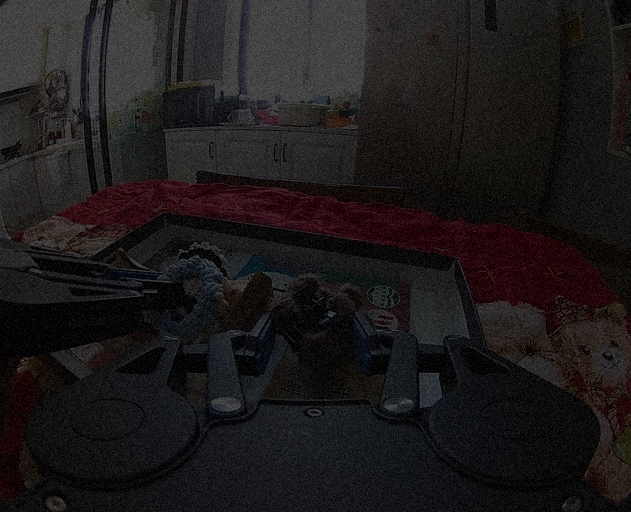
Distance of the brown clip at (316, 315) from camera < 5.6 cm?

No.

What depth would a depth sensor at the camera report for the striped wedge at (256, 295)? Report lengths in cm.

17.9

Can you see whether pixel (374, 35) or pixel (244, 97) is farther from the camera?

pixel (244, 97)

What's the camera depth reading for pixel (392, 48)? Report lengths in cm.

96.4

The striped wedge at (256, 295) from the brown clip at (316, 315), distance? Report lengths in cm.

5.7

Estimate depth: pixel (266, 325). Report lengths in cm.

11.6

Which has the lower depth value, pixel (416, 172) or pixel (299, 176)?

pixel (416, 172)

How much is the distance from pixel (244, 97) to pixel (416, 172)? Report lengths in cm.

136.5

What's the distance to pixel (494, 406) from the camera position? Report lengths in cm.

4.8

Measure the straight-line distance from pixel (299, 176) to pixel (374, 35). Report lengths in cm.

92.3

